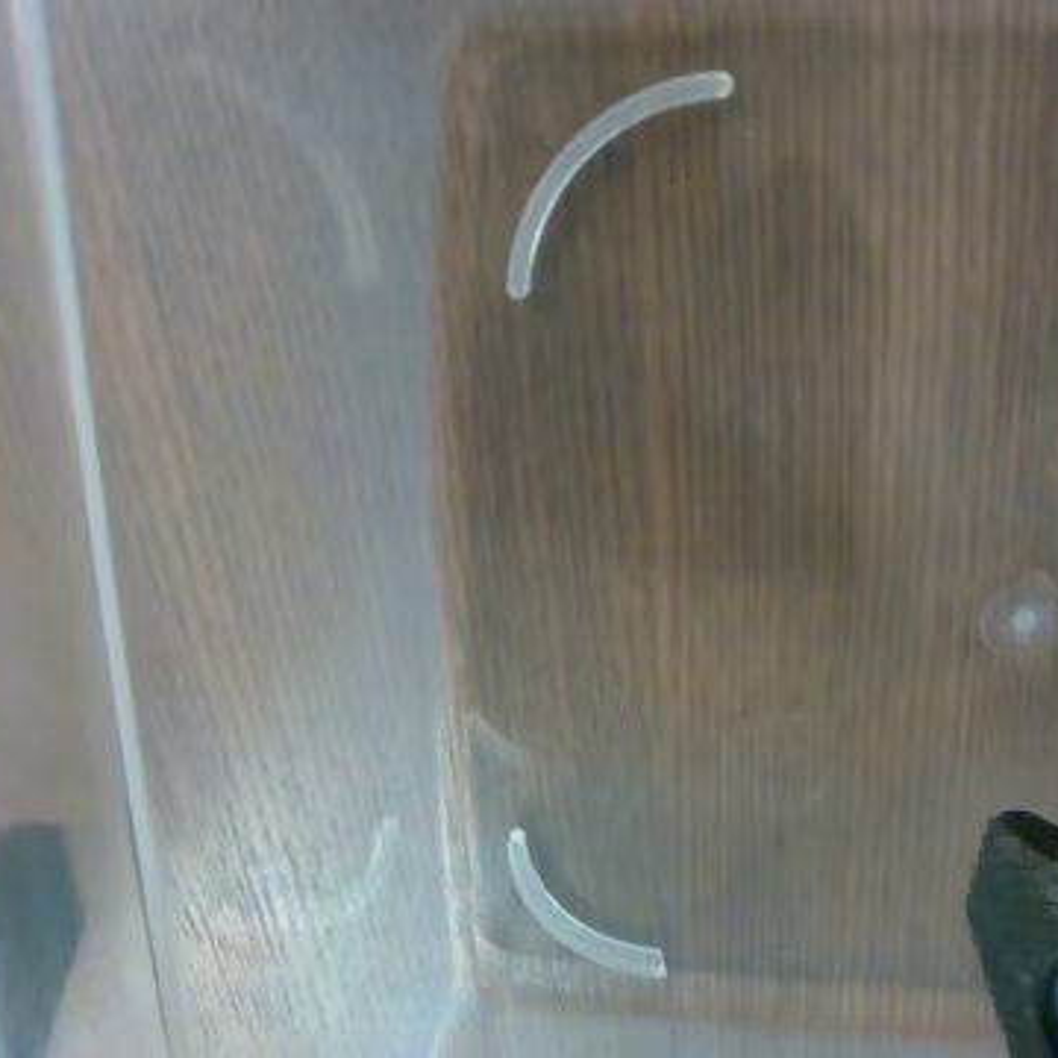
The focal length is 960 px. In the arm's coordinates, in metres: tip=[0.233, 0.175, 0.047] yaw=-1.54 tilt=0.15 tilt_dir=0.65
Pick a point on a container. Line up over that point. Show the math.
Container: pixel (821, 442)
Where the gripper would land: (556, 622)
Error right in the image: about 0.038 m
Error up in the image: about 0.030 m
Image right, in the arm's axes = (cos(yaw), sin(yaw)) = (cos(-1.54), sin(-1.54)) = (0.031, -1.000)
Image up, in the arm's axes = (-sin(yaw), cos(yaw)) = (1.000, 0.031)
Move = error right * image right + error up * image up = 0.038 * (0.031, -1.000) + 0.030 * (1.000, 0.031) = (0.031, -0.037) m
New position = tip + move = (0.233, 0.175) + (0.031, -0.037) = (0.264, 0.138) m
Length of the move = sqrt(0.031^2 + (-0.037)^2) = 0.048 m
Lined up before the move (within 0.02 m)? 0.048 >= 0.02, so no
